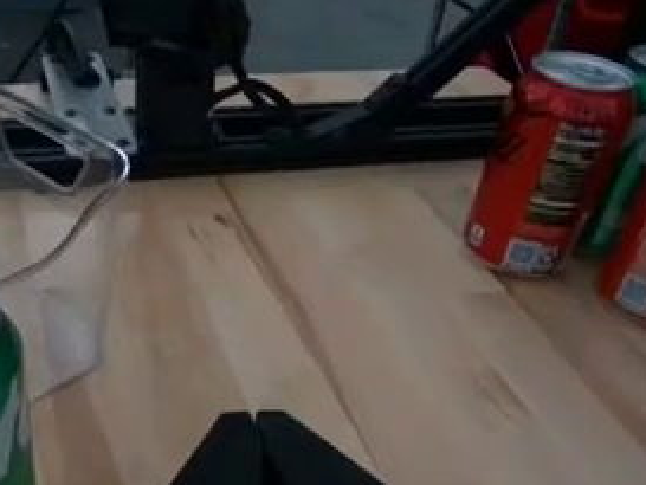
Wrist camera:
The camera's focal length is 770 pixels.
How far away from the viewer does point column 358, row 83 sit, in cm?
73.2 cm.
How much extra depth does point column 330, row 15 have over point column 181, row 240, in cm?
320.6 cm.
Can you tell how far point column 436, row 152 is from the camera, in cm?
63.2 cm.
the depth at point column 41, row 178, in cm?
50.9 cm.
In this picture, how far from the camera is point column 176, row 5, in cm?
48.0 cm.
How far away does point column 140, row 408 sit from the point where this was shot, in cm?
35.8 cm.
